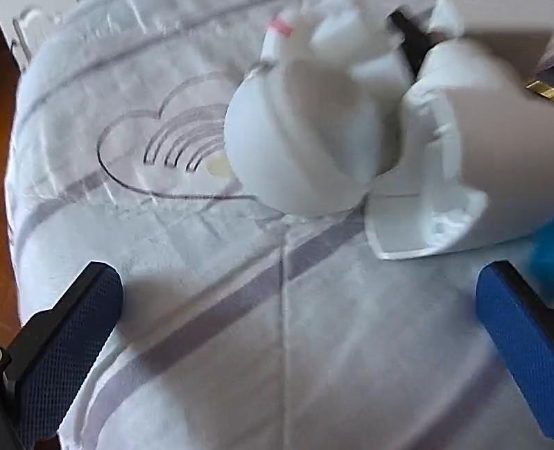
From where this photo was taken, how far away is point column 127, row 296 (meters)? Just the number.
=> 0.113
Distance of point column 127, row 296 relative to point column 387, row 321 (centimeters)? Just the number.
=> 6.9
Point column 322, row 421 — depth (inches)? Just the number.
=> 3.6
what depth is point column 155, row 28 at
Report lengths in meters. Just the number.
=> 0.184
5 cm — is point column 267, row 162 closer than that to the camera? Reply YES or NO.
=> NO.
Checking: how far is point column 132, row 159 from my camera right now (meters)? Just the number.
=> 0.139
